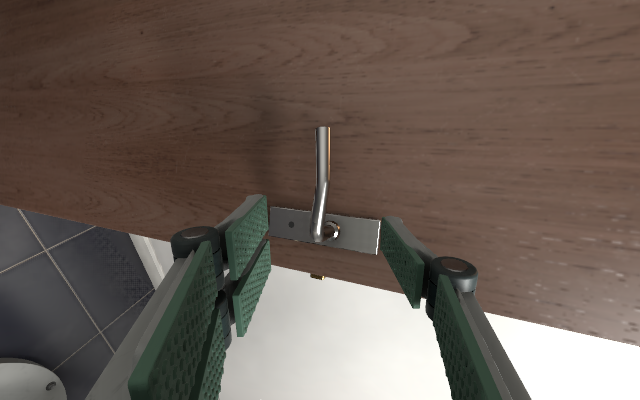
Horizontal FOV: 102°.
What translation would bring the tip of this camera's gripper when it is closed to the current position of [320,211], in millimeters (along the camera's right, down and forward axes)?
(-3, -19, 96)

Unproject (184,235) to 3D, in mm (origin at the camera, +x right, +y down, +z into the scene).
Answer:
(-59, 15, 113)

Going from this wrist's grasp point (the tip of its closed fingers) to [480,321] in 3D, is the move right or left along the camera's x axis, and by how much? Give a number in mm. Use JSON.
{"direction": "right", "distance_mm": 55}

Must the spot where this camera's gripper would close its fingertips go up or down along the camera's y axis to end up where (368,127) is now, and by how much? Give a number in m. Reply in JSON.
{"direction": "up", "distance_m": 0.118}

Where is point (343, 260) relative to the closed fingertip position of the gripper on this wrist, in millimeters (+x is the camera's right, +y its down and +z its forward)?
(26, 45, 155)

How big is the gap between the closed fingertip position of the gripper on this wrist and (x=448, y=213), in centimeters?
17.7

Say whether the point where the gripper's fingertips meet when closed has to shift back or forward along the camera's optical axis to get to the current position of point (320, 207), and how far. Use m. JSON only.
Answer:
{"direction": "forward", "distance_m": 0.095}

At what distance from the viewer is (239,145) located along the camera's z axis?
0.380 meters

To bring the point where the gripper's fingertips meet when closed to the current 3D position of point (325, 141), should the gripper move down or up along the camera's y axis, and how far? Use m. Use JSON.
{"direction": "up", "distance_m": 0.091}

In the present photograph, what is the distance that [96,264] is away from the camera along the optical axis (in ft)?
3.273

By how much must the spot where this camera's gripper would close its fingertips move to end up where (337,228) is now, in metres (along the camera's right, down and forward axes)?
(0.018, 0.004, 0.146)

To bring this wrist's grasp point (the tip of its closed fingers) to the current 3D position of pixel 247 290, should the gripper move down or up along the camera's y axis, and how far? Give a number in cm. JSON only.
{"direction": "down", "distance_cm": 1.9}

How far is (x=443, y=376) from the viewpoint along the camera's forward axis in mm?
812

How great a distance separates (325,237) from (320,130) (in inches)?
4.51

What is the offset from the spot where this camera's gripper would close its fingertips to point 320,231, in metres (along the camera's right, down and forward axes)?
(-0.003, 0.002, 0.099)

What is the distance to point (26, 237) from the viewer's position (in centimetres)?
80.9

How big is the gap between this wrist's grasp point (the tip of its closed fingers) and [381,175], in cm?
16.4

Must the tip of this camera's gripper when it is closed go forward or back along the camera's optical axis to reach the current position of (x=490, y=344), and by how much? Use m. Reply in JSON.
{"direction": "back", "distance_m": 0.088}
